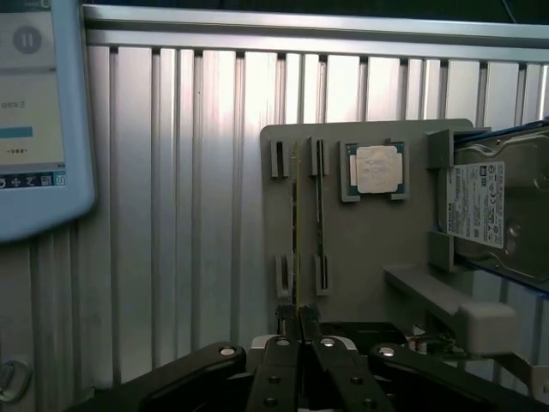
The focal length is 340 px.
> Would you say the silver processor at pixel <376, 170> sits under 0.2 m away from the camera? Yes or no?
No.
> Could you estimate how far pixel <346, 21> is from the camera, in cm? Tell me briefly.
Measured from the camera, pixel <346, 21> is 32.2 cm away.
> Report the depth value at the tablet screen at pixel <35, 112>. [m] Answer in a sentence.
In camera coordinates, the tablet screen at pixel <35, 112> has a depth of 0.289 m.
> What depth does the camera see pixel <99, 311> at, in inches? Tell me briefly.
The distance from the camera to pixel <99, 311> is 13.2 in.
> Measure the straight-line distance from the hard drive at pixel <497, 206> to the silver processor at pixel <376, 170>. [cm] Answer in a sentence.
The distance separating the hard drive at pixel <497, 206> and the silver processor at pixel <376, 170> is roughly 10.4 cm.
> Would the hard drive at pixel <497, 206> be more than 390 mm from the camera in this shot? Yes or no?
No.
